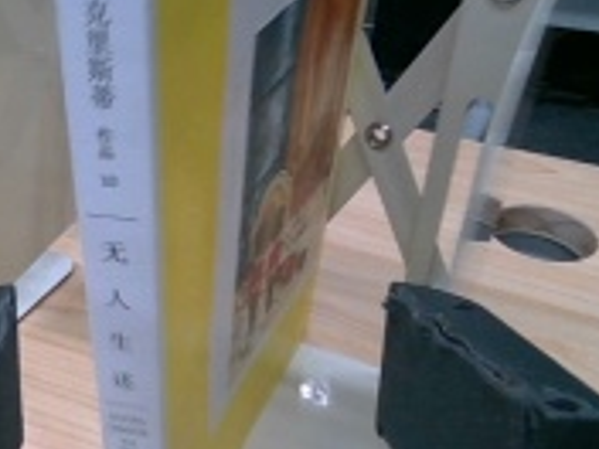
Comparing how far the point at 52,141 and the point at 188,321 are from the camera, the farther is the point at 52,141.
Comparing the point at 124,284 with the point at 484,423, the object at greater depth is the point at 124,284.
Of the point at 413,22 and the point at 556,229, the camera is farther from the point at 413,22.
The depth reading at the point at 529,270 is 373 millimeters.
